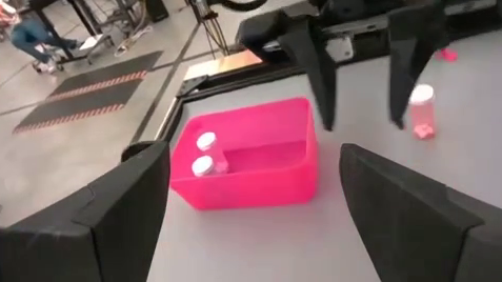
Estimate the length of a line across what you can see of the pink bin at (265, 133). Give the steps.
Actual span: about 13.7 cm
Opposite edges: (237, 109), (248, 207)
Span in the image = sqrt((248 - 237)^2 + (207 - 109)^2) = 99 px
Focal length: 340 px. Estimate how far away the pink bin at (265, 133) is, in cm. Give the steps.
Depth = focal length * actual span / span in the image = 340 * 13.7 / 99 = 47.1 cm
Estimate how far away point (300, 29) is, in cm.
25.9
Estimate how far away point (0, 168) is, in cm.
275.5
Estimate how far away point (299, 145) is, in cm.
46.9
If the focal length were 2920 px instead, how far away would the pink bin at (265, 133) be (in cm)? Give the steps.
Depth = focal length * actual span / span in the image = 2920 * 13.7 / 99 = 404.1 cm
